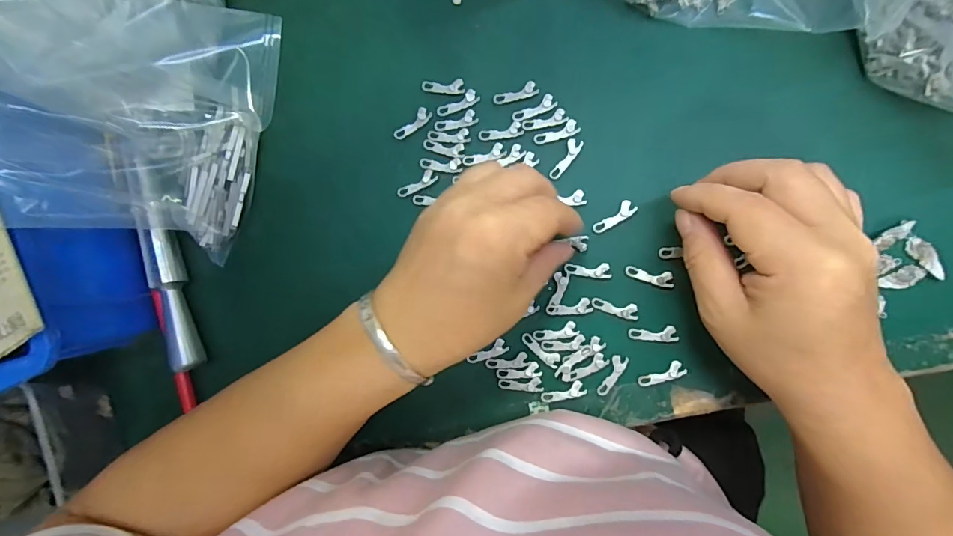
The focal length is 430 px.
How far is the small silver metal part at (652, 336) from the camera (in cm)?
26.4
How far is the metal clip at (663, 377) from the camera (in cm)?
26.5
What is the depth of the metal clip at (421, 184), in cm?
28.3
